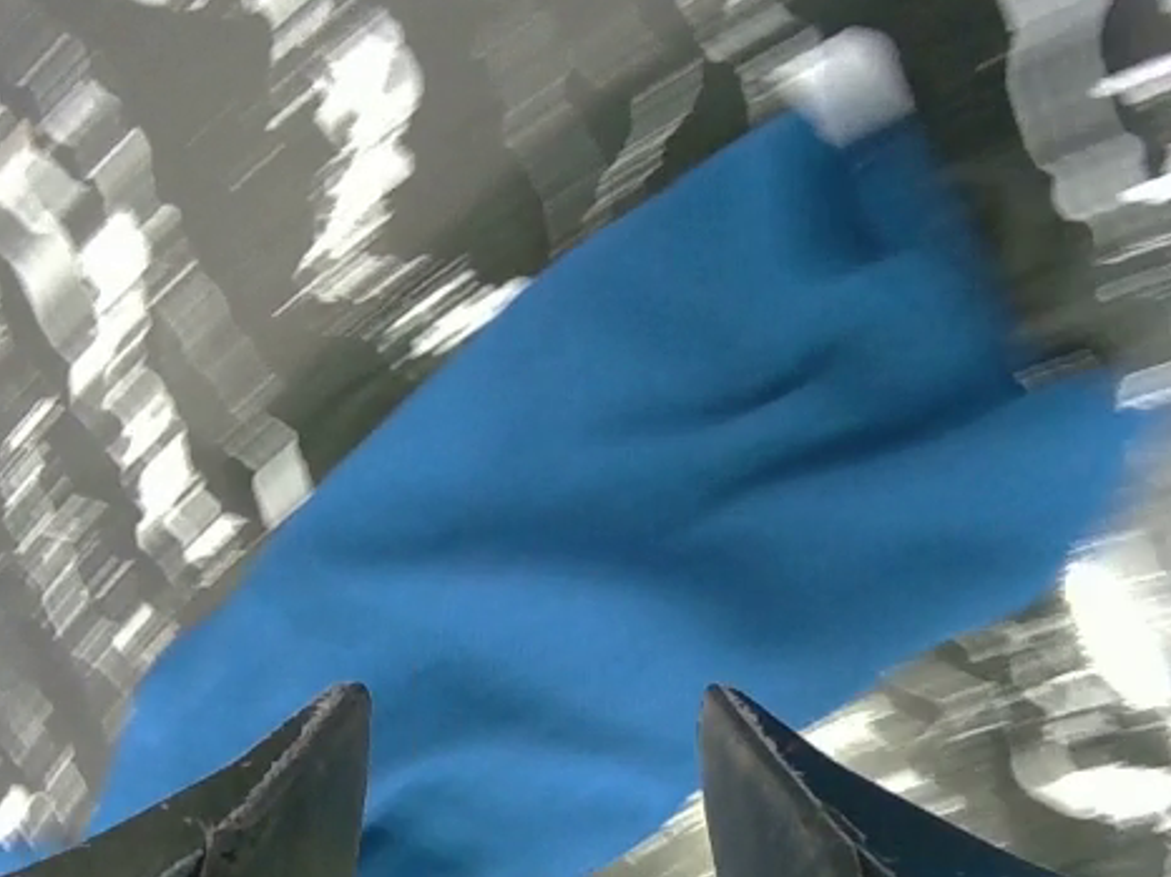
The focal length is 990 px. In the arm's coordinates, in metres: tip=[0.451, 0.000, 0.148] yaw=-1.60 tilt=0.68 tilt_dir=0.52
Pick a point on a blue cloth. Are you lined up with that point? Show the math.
Blue cloth: at (742, 456)
Where the gripper would land if lowered vertically: (722, 521)
Gap right in the image ≈ 0.004 m
Gap up in the image ≈ 0.016 m
Image right, in the arm's axes = (cos(yaw), sin(yaw)) = (cos(-1.60), sin(-1.60)) = (-0.029, -1.000)
Image up, in the arm's axes = (-sin(yaw), cos(yaw)) = (1.000, -0.029)
Move = gap right · image right + gap up · image up = 0.004 · (-0.029, -1.000) + 0.016 · (1.000, -0.029) = (0.016, -0.004) m
New position = tip + move = (0.451, 0.000) + (0.016, -0.004) = (0.467, -0.004) m
Length of the move = √(0.016² + (-0.004)²) = 0.016 m
Lined up (within 0.02 m)? 0.016 < 0.02, so yes
